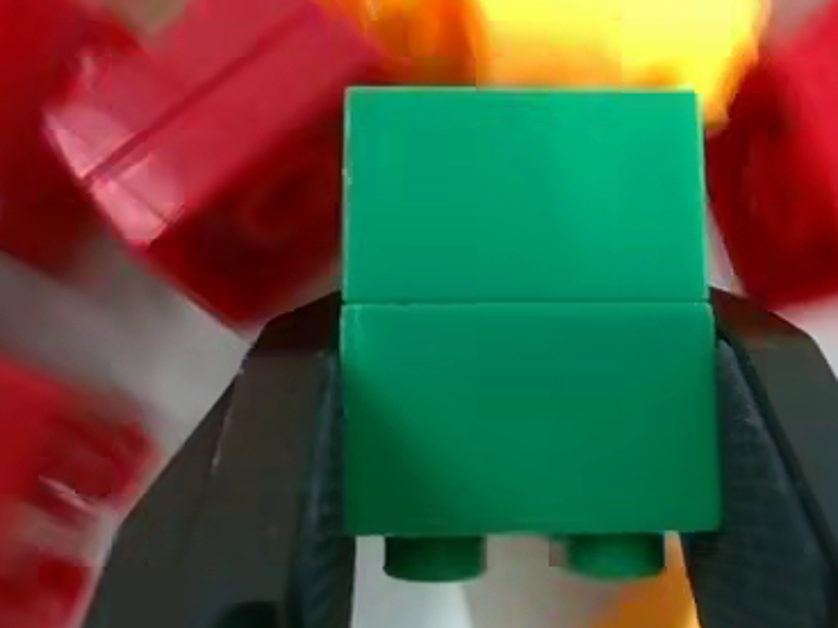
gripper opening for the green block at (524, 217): 2 cm
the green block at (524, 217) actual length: 3 cm
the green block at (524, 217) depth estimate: 8 cm
